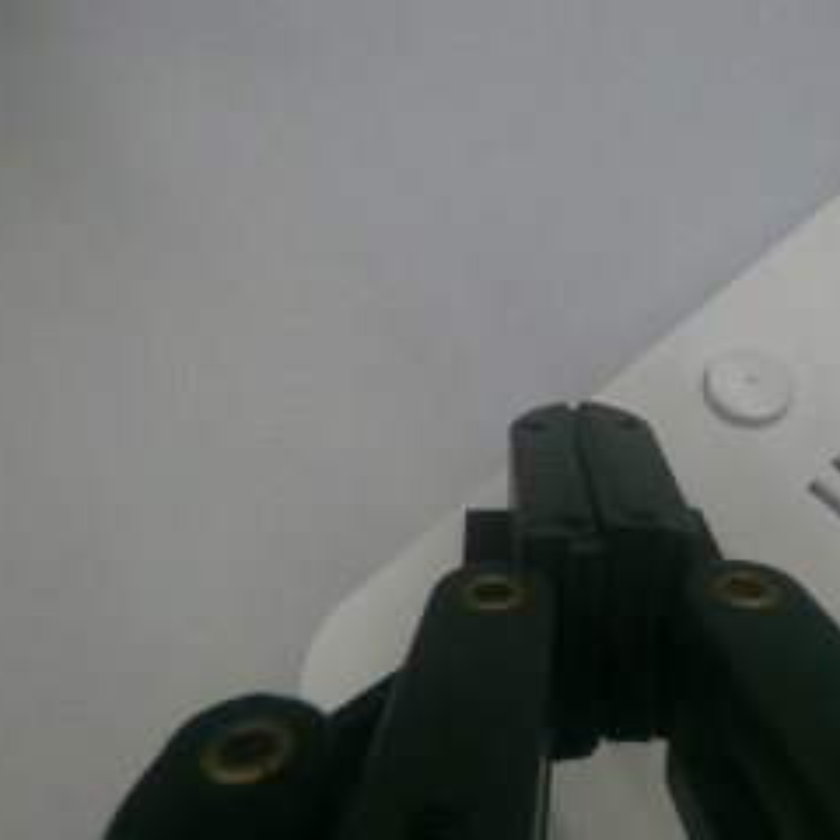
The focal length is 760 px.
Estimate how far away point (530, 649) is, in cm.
6.2
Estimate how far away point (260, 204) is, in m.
0.194
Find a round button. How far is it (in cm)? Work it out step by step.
Position in the image: (747, 379)
Opposite edges: (705, 386), (792, 386)
Apparent span = 792 - 705 = 87 px
Real span ≈ 1.4 cm
Depth = focal length · real span / apparent span = 760 · 1.4 / 87 = 12.2 cm
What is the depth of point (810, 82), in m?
0.212
